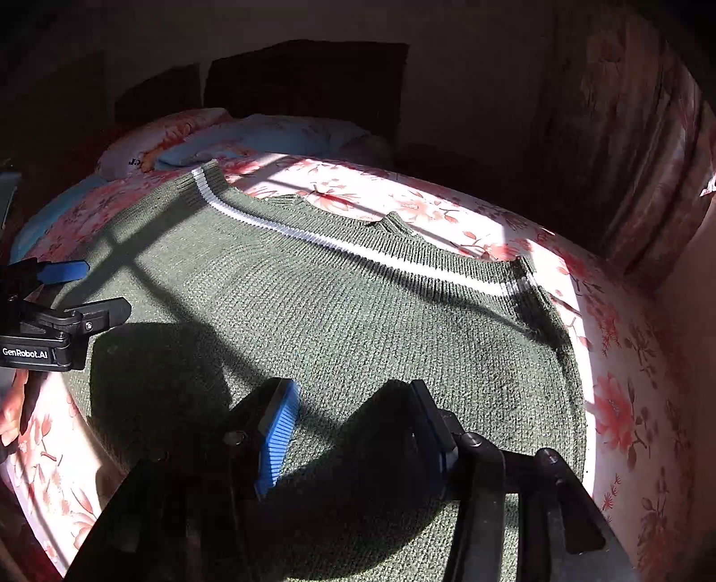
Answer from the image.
Can you tell how far the sweater at <336, 323> is from the camera? No need to be exact. Say it as you would aloud.
six inches
Can you tell how far pixel <407, 252> is from the camera? No need to be exact. Say it as you would aloud.
eight inches
Can you tell how far pixel <292, 503> is from the camera? No need to be exact. Say it as you would aloud.
three inches
Can you tell how far pixel <397, 106> is from the camera? No need to be exact. Say it as you would aloud.
forty-seven inches
Can you tell how far pixel <547, 139> is from the camera? No need to be exact. Say it as you would aloud.
thirty inches
Can you tell how far pixel <151, 199> is from the camera? No need to be exact. Say it as you would aloud.
eight inches
For this image, is the camera closer to pixel <334, 79> or not, when compared with pixel <217, 408>? (Y/N)
N
Find the real distance, not the image one, between the sweater at <336, 323> and pixel <292, 503>. No need to be exact. Say it as you would aloud.
four inches
